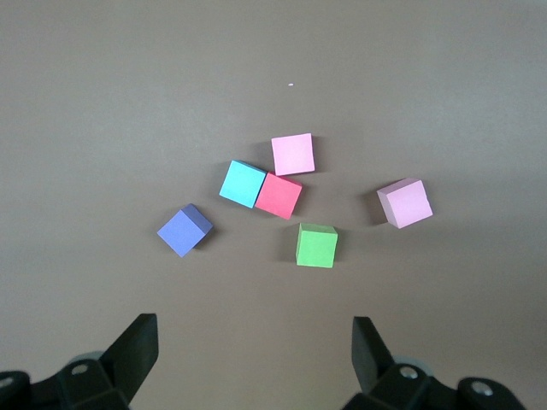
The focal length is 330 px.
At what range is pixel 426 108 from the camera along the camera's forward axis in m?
0.569

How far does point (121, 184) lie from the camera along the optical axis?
1.981 ft

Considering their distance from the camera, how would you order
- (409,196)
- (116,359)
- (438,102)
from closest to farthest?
(116,359) → (409,196) → (438,102)

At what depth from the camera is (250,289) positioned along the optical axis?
0.630 metres

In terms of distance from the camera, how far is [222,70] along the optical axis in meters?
0.568

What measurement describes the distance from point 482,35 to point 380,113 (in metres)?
0.206

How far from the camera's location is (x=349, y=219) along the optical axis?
0.604 meters

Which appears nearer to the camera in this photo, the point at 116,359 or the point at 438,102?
the point at 116,359

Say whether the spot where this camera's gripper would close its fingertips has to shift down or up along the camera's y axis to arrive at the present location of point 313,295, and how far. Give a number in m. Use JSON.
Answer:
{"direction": "down", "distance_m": 0.103}

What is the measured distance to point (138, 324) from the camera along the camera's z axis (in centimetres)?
13.7

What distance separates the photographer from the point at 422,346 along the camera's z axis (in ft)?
2.093

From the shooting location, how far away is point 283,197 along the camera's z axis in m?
0.543

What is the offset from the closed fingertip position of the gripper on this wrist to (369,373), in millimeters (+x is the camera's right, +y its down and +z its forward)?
(45, -1, -42)

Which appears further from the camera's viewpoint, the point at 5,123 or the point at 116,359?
the point at 5,123

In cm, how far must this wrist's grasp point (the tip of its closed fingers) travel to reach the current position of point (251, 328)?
50.8

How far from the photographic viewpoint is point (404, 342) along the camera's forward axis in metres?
0.638

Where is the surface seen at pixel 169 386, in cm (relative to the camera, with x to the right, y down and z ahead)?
(-21.6, 36.0, 66.6)

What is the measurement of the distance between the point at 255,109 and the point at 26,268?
1.754 ft

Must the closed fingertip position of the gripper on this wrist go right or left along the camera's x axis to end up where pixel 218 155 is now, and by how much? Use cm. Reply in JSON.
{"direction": "left", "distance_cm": 9.3}

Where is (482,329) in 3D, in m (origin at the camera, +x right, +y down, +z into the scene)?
(0.395, 0.231, 0.629)

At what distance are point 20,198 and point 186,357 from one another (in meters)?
0.436

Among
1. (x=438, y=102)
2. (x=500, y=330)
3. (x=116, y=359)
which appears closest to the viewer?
(x=116, y=359)

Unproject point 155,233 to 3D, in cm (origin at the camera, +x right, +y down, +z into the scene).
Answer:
(-22.6, 4.7, 61.7)

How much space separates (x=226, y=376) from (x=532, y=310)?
60.2 cm

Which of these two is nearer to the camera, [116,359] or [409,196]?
[116,359]

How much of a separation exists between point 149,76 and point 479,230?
2.133 ft

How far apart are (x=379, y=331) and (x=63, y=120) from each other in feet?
2.313
